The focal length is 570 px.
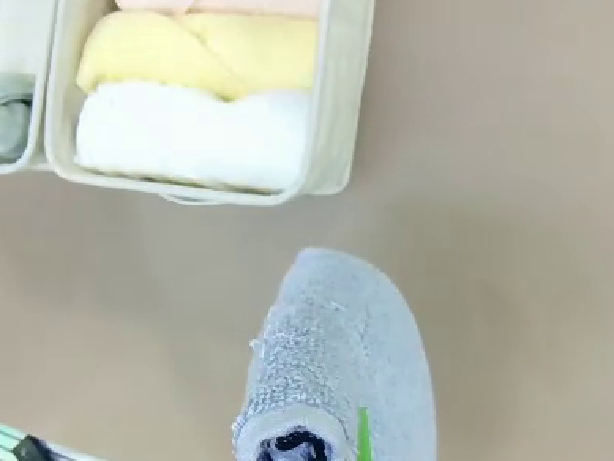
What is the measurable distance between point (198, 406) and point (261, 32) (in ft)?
1.196

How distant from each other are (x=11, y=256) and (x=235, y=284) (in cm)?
27.8

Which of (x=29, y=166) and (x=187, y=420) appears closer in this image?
(x=29, y=166)

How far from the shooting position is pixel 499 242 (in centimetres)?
47.4

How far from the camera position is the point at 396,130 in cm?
48.6

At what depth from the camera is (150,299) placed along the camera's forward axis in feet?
1.828

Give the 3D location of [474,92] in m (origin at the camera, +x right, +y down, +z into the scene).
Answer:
(0.142, -0.120, 0.468)

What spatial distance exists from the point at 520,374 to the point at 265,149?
0.979 ft

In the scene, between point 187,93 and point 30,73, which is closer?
point 187,93

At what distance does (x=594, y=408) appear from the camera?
1.525 feet

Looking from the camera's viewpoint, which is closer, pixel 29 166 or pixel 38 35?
pixel 29 166

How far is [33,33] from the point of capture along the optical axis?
1.824 ft

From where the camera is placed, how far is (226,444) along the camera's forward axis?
0.554 meters

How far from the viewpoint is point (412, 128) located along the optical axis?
1.584ft

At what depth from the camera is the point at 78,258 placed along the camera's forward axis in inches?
22.55

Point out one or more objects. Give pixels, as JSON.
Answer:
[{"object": "periwinkle blue cone-folded towel", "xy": [340, 363]}]

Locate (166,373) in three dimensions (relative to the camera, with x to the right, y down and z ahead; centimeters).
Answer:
(-14.4, 14.4, 56.1)
